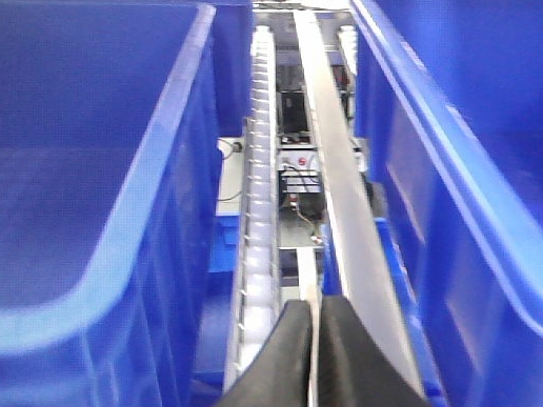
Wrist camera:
**tcp to the roller rail @ x=259, y=216 along the approach axis, how far**
14.3 inches

**Which way should I jog the tool to line it up with the roller rail @ x=259, y=216, left or right?**
left

